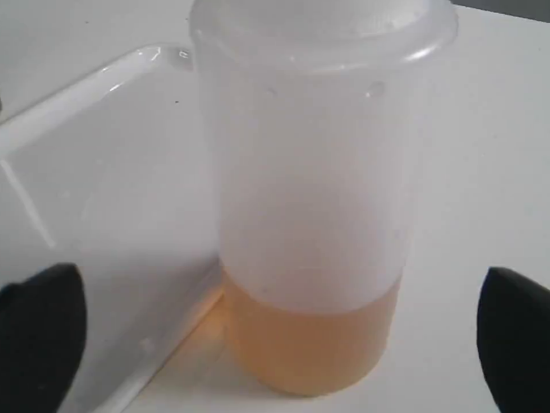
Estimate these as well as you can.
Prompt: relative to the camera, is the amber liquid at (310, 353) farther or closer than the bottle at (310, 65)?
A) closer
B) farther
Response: B)

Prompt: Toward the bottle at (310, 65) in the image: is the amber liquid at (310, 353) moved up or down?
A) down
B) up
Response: B)

